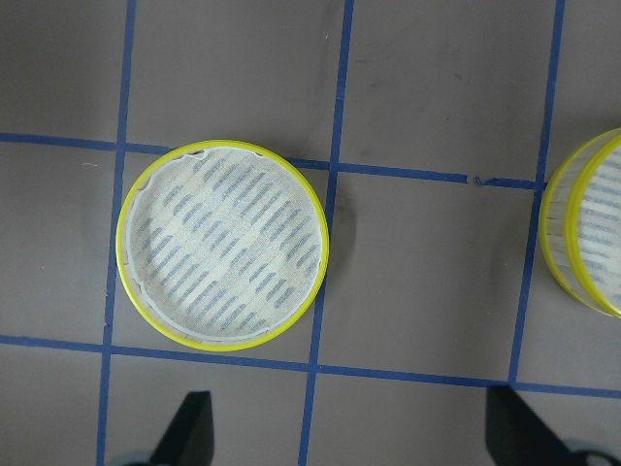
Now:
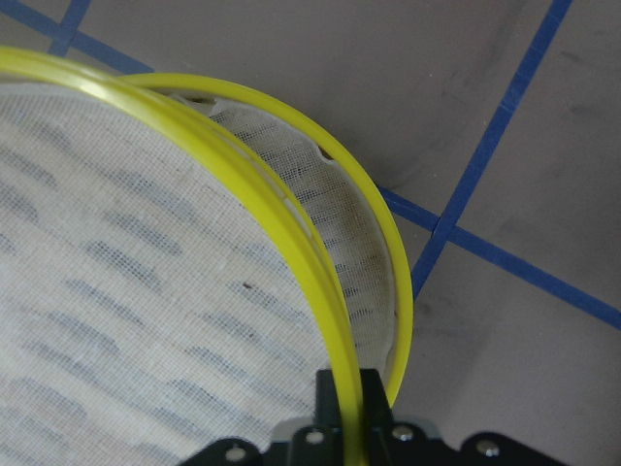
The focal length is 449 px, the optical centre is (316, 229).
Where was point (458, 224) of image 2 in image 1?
[339, 161]
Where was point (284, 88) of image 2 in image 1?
[232, 131]
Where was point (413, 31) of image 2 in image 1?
[281, 80]
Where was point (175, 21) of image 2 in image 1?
[169, 120]
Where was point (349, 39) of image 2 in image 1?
[253, 95]
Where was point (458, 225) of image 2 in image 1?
[340, 162]
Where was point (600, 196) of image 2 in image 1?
[402, 121]
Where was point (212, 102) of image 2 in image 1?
[203, 151]
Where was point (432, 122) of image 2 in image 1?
[307, 119]
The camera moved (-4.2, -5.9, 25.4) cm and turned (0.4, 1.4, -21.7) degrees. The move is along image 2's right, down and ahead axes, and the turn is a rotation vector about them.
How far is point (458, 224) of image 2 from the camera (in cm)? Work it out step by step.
In image 1: (339, 161)
Lens distortion: small
Without the rotation = (339, 161) rotated by (-0.4, -1.4, 21.7) degrees = (351, 175)
Disparity in x = 351 - 458 = -107 px
Pixels from centre = 351 - 316 = 35 px
Depth = (focal length × move right - pixels from centre × move ahead) / disparity = (449 × (-4.2) - 35 × 25.4) / (-107) = (-1885.8 - 889) / (-107) = -2774.8 / (-107) = 25.9 cm
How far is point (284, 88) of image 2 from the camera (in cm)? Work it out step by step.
In image 1: (232, 131)
Lens distortion: small
Without the rotation = (232, 131) rotated by (-0.4, -1.4, 21.7) degrees = (263, 108)
Disparity in x = 263 - 284 = -21 px
Pixels from centre = 263 - 316 = -53 px
Depth = (focal length × move right - pixels from centre × move ahead) / disparity = (449 × (-4.2) - (-53) × 25.4) / (-21) = (-1885.8 - (-1346.2)) / (-21) = -539.6 / (-21) = 25.7 cm
